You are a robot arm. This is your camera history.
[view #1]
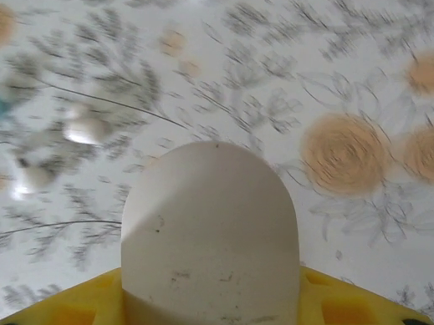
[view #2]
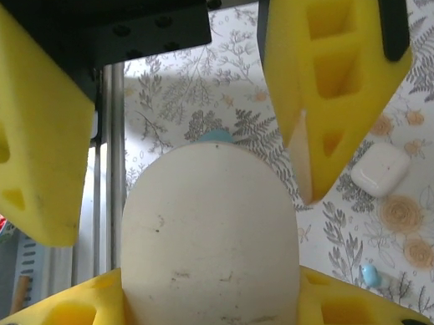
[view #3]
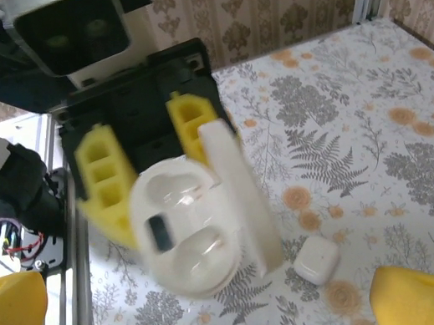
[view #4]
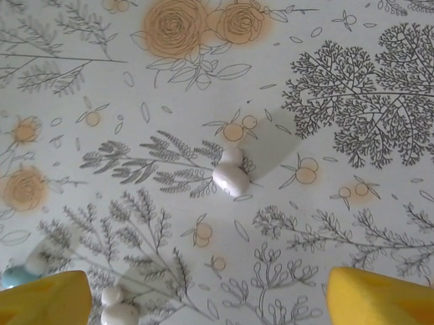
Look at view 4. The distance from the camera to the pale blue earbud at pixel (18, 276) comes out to 19 cm.
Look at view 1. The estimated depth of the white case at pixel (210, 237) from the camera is 7 cm.
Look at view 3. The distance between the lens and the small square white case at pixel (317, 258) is 41 cm.
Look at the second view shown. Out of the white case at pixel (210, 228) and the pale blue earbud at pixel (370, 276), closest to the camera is the white case.
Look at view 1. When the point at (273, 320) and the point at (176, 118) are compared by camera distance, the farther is the point at (176, 118).
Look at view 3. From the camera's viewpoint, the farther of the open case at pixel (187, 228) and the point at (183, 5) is the point at (183, 5).
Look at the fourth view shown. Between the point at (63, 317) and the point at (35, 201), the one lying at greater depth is the point at (35, 201).
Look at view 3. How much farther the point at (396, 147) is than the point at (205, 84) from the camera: 35 cm.
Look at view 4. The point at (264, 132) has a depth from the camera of 19 cm.
